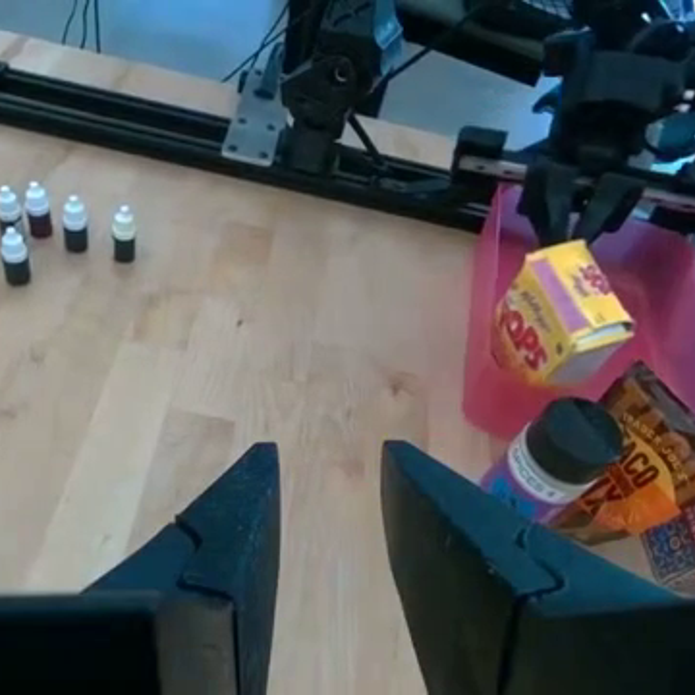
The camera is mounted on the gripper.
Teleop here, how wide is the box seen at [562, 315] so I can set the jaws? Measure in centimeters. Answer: 8.2
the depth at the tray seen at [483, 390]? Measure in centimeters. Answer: 44.0
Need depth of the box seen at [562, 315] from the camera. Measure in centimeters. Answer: 37.9
